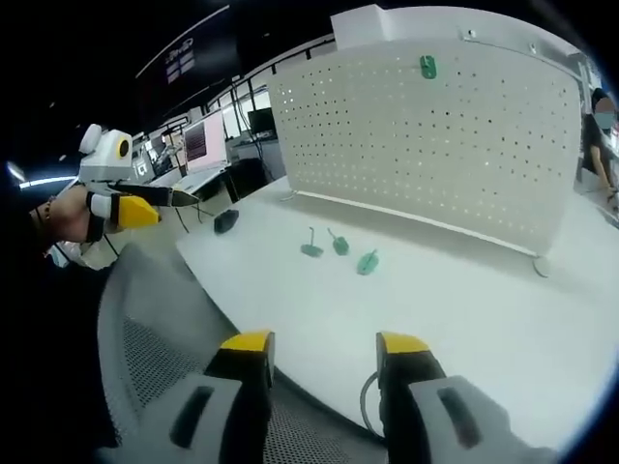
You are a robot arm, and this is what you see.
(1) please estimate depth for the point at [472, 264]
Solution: 28.2cm
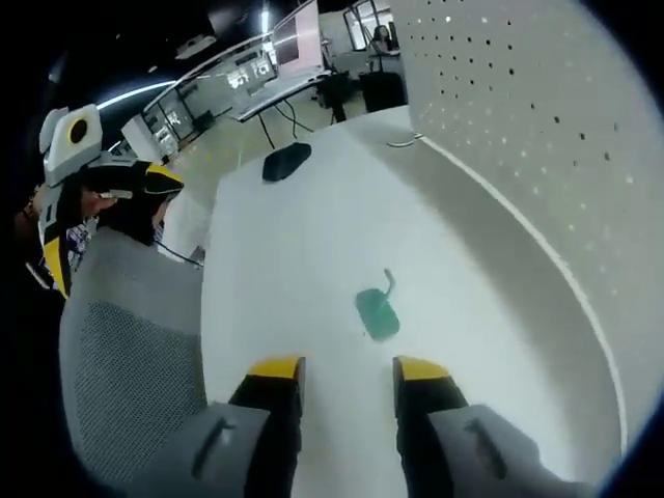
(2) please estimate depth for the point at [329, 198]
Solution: 27.4cm
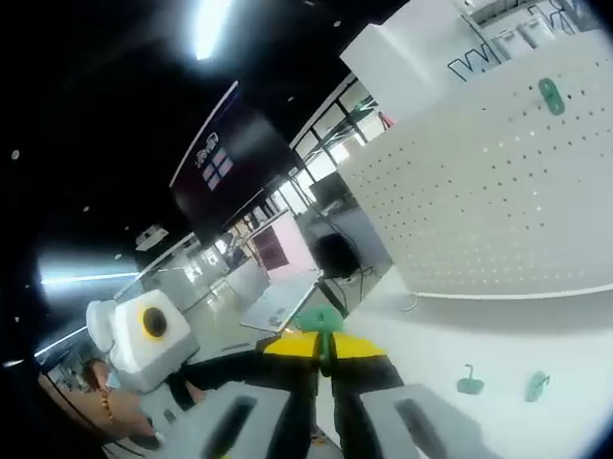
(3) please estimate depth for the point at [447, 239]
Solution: 33.3cm
